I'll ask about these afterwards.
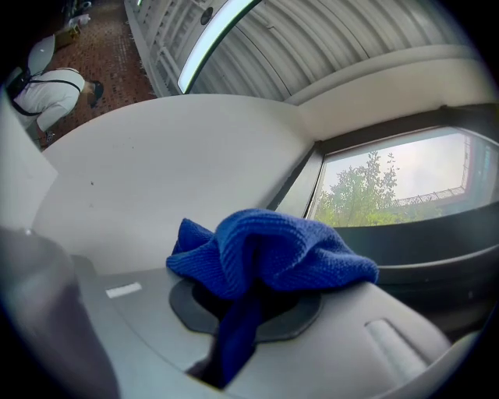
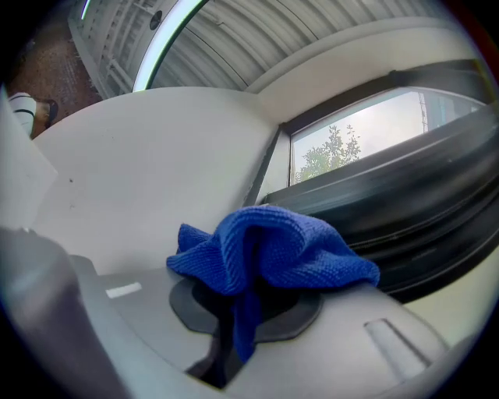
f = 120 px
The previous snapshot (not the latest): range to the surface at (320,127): 0.65m.
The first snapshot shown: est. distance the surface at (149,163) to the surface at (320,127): 0.90m.
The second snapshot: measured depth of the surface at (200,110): 0.22m.
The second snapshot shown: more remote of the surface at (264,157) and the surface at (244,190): The surface at (264,157).
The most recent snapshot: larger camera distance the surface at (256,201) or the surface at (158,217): The surface at (256,201).
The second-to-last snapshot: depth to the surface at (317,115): 0.62m.
